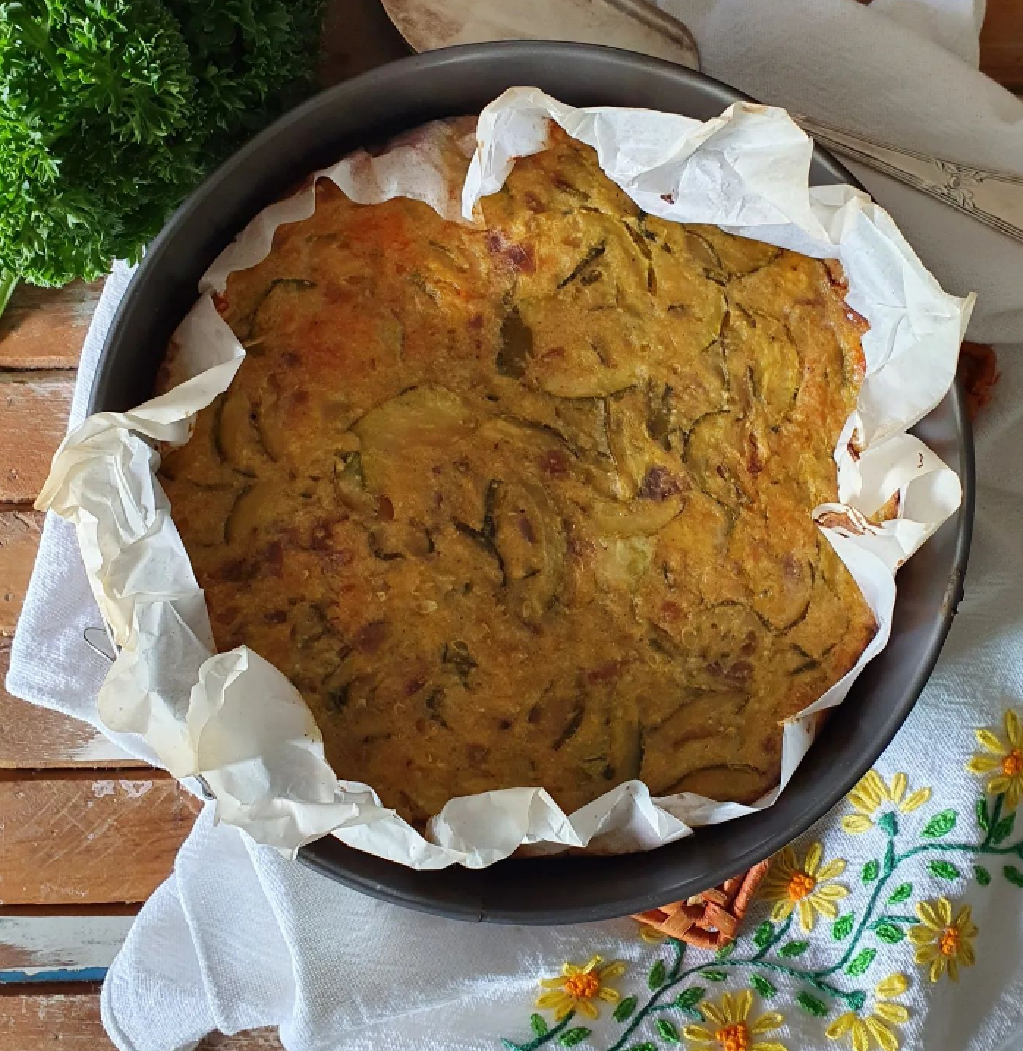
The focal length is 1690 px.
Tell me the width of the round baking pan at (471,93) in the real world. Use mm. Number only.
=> 254
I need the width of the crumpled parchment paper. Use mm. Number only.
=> 258
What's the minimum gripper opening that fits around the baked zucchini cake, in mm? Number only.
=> 217
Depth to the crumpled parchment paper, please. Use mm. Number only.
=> 495
